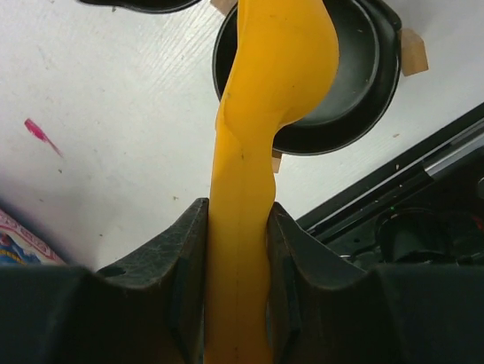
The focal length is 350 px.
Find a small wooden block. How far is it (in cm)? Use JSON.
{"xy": [415, 59], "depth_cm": 21.9}
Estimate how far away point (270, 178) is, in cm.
12.8
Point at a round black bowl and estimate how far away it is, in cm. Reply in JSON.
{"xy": [367, 26], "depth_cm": 23.3}
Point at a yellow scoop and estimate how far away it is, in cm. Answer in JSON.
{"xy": [286, 60], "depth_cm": 13.0}
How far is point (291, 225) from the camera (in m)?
0.110
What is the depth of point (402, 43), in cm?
21.3
